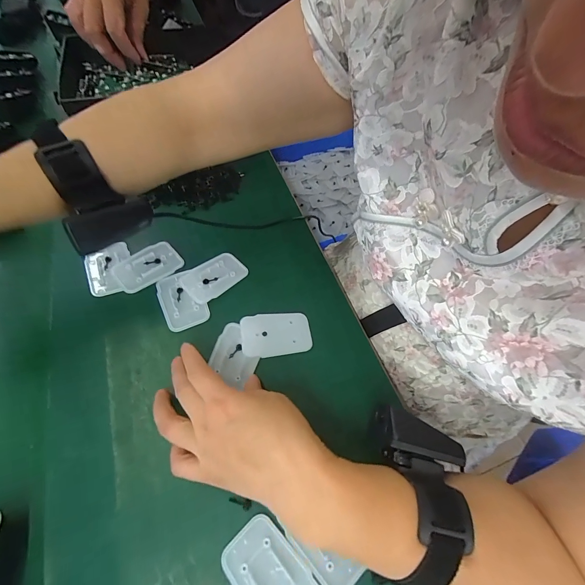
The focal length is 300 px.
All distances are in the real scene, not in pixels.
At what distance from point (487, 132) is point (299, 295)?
22.5 cm

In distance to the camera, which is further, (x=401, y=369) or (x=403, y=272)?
(x=401, y=369)

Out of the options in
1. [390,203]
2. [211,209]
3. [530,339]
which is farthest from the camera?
[211,209]

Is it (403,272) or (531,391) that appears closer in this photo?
(531,391)

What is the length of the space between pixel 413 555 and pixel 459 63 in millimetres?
272

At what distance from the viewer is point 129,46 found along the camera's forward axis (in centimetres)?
42.4

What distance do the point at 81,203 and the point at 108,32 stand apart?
323 mm

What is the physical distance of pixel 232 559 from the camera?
21.7cm

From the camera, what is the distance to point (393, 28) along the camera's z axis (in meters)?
0.174

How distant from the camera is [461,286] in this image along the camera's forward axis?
0.722 feet

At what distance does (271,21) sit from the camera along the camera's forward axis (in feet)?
0.743

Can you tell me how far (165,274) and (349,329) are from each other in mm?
213

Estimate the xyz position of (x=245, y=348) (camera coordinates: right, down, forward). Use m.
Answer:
(-0.045, 0.053, 0.292)

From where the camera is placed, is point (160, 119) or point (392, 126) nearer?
point (392, 126)

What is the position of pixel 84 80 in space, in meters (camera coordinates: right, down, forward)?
(-0.270, -0.274, 0.393)

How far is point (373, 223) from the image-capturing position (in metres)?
0.248

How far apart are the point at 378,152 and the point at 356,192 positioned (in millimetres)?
581

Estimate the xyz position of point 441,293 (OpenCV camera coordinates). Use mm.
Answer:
(112, 0, 228)

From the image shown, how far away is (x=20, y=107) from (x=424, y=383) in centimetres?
68.1

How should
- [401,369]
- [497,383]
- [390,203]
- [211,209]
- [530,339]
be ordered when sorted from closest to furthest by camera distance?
[530,339], [497,383], [390,203], [401,369], [211,209]

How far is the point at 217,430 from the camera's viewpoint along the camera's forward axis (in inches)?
8.07

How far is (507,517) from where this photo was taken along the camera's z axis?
0.637ft

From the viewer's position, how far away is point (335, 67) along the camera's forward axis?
0.216 m
